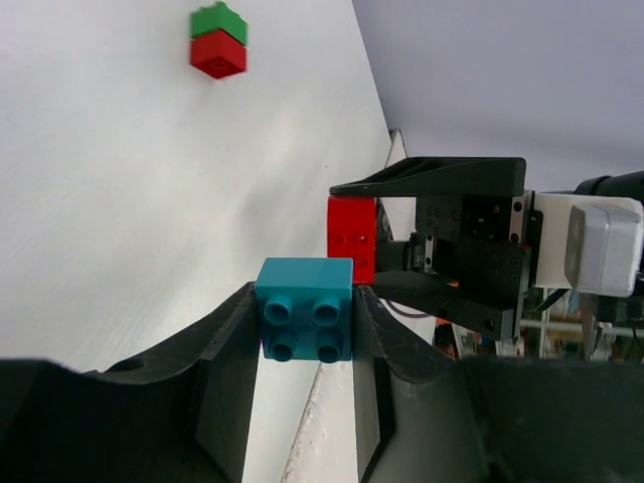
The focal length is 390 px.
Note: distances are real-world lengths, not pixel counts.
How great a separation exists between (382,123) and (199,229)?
48.9 centimetres

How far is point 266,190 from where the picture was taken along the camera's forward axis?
1.279 ft

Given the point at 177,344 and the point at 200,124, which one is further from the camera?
the point at 200,124

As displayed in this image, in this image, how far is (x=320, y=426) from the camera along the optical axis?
500 millimetres

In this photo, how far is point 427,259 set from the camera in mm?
319

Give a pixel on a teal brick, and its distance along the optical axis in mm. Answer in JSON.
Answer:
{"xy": [303, 322], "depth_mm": 131}

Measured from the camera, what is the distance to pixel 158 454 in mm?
61

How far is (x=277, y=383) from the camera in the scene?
414mm

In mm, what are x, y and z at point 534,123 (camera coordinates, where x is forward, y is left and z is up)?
(694, -386, 222)

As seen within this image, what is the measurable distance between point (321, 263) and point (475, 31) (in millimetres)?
629

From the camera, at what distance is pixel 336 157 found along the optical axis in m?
0.534

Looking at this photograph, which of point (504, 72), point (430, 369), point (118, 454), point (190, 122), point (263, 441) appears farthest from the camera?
point (504, 72)

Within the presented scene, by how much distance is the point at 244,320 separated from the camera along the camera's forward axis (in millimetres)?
113

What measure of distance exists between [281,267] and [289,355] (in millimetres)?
30

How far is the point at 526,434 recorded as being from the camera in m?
0.030

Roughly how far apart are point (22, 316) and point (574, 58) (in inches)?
29.44

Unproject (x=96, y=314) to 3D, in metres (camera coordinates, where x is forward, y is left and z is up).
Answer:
(0.235, 0.134, -0.040)

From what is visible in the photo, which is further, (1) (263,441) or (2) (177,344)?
(1) (263,441)
